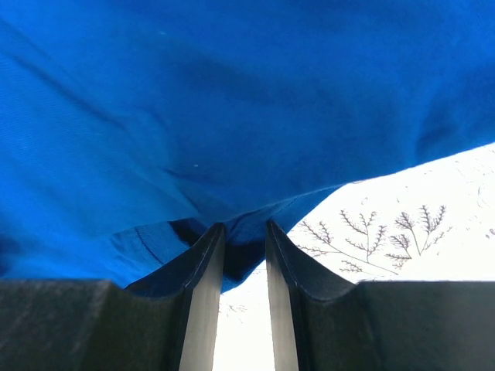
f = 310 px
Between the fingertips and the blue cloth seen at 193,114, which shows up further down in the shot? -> the fingertips
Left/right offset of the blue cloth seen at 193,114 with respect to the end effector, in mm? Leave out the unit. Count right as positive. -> -16
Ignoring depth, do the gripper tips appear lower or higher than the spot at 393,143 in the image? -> lower
